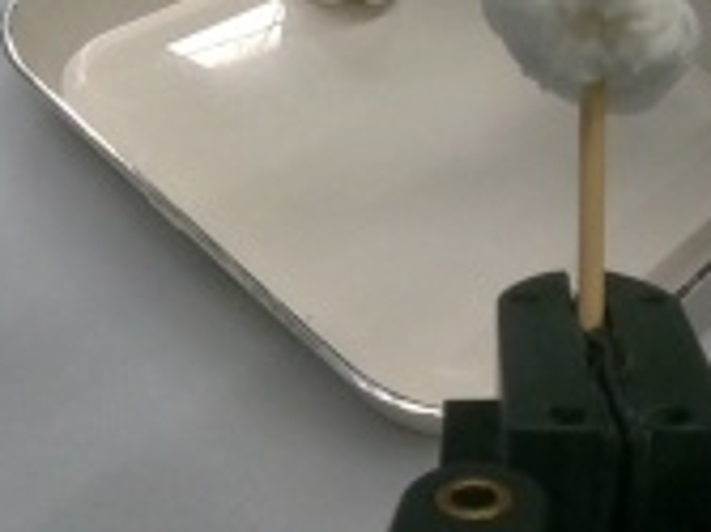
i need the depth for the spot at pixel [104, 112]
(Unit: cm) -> 20.7
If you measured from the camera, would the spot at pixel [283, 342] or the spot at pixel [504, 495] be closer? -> spot at pixel [504, 495]
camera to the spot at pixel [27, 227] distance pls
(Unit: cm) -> 18.8
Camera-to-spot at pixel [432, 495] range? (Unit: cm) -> 7.2
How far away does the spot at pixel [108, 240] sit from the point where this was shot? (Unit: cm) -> 18.7
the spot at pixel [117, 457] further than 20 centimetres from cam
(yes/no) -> no
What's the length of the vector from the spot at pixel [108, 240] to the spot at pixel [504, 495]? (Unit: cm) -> 13.2
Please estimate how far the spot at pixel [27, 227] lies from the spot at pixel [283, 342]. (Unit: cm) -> 5.6
